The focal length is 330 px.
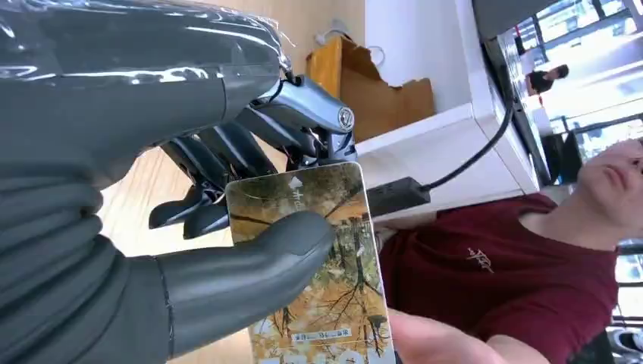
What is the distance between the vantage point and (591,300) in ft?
1.349

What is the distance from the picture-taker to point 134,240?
257 millimetres

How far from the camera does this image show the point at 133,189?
0.266m

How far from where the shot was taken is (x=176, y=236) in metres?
0.282

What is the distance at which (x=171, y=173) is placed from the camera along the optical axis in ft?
0.962
